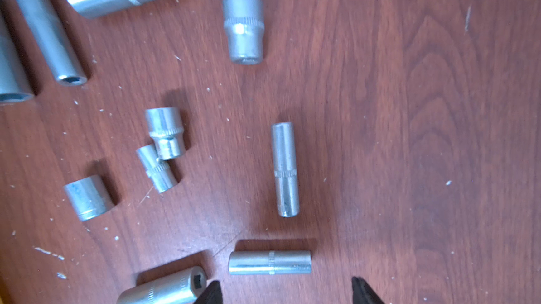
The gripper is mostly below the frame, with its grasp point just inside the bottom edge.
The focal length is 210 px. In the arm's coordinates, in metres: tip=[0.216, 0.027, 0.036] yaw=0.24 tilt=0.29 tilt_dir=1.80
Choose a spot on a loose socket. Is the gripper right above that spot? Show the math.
Loose socket: pixel (269, 262)
Spot straight below the gripper: (292, 267)
Offset right in the picture ≈ -0.013 m
Offset up in the picture ≈ 0.002 m
Picture right, in the arm's axes = (cos(yaw), sin(yaw)) = (cos(0.24), sin(0.24)) = (0.971, 0.238)
Picture up, in the arm's axes = (-sin(yaw), cos(yaw)) = (-0.238, 0.971)
Move = offset right × picture right + offset up × picture up = -0.013 × (0.971, 0.238) + 0.002 × (-0.238, 0.971) = (-0.013, -0.001) m
New position = tip + move = (0.216, 0.027) + (-0.013, -0.001) = (0.203, 0.026) m
Length of the move = √((-0.013)² + (-0.001)²) = 0.013 m
Lined up (within 0.02 m)? 0.013 < 0.02, so yes
